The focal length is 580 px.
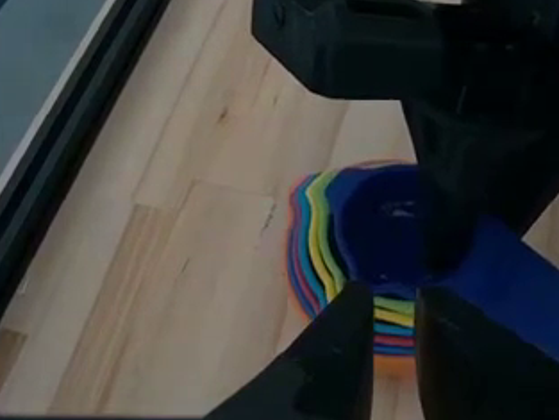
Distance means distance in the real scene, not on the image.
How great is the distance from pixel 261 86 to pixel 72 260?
137 millimetres

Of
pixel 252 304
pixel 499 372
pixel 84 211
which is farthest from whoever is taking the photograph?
pixel 84 211

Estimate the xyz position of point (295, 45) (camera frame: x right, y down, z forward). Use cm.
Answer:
(0.4, -3.9, 13.7)

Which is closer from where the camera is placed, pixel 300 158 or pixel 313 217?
pixel 313 217

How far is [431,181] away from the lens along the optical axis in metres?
0.189

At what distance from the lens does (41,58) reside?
164.8cm

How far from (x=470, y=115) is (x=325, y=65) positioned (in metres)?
0.055

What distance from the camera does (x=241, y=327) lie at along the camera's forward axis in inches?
10.68

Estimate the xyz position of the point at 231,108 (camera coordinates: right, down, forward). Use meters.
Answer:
(-0.026, -0.057, 0.331)

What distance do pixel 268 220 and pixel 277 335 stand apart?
0.059 meters

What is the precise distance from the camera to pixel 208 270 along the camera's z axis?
28.7 cm

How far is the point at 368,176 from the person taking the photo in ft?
0.716

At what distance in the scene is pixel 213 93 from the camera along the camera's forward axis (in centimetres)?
33.7

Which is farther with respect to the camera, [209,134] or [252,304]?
[209,134]

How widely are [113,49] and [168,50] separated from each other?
32 millimetres

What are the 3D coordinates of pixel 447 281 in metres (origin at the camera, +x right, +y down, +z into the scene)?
(0.059, 0.025, 0.199)

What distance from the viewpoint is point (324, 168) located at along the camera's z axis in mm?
306

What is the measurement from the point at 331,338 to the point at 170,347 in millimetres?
206

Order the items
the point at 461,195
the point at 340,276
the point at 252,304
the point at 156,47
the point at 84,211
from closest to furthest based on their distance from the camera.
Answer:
the point at 461,195 → the point at 340,276 → the point at 252,304 → the point at 84,211 → the point at 156,47

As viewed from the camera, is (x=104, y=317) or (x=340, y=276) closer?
(x=340, y=276)

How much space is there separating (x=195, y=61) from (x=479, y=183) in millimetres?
218

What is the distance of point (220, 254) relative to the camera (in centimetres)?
29.0

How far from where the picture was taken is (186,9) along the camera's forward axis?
1.216ft
